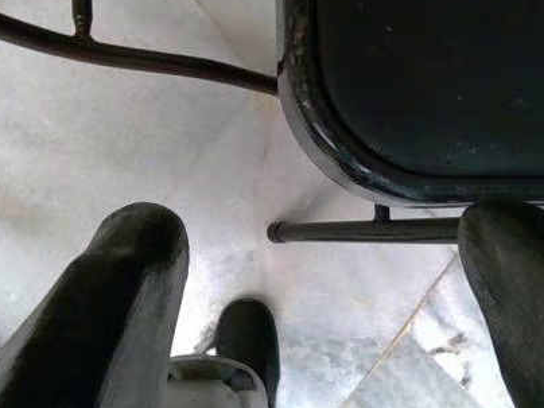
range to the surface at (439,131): 9.5 inches
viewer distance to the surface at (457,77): 9.5 inches
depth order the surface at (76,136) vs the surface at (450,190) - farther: the surface at (76,136)
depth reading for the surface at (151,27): 25.6 inches
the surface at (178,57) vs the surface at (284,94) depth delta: 11.5 inches
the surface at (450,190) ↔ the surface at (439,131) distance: 1.1 inches
